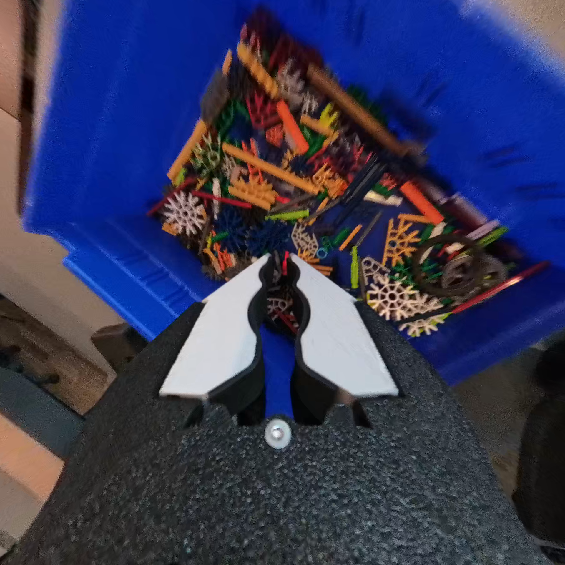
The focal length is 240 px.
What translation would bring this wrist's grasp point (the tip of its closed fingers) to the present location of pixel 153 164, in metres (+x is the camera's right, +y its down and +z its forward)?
(-0.106, -0.081, 0.042)

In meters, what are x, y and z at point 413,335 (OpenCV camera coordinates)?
(0.114, 0.046, 0.206)

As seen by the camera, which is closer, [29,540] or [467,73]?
[29,540]

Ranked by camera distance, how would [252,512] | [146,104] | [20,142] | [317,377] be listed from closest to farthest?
[252,512] < [317,377] < [146,104] < [20,142]

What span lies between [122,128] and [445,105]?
7.37 inches

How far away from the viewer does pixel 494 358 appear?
5.98 inches

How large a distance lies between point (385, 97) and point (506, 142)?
7.1 centimetres

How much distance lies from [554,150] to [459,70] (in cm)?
4.7

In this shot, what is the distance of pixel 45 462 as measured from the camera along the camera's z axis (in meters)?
0.259

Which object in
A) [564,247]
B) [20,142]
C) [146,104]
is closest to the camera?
[564,247]

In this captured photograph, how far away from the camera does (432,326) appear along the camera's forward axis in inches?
7.52

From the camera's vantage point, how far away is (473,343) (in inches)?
6.26

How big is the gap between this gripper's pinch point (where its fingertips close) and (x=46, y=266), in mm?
357

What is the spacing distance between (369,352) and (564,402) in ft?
0.484

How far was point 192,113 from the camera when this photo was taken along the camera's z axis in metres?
0.187

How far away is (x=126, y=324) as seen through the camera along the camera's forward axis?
10.92 inches

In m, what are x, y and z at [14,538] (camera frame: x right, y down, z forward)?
(-0.383, 0.366, 0.339)

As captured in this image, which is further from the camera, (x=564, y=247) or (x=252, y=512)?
(x=564, y=247)

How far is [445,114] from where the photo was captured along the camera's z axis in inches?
4.52

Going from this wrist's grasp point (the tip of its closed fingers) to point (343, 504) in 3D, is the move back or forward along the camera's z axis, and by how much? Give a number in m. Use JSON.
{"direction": "back", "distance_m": 0.110}

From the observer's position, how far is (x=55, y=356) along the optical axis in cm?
166.7

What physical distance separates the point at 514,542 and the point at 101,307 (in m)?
0.389

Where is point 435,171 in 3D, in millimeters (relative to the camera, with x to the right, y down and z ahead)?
(105, -76, 162)

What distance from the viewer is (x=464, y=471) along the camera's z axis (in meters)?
0.049

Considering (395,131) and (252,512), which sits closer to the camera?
(252,512)

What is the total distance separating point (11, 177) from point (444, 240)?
0.462 m

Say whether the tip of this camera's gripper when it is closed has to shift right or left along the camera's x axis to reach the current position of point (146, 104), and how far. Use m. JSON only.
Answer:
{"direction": "left", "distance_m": 0.090}
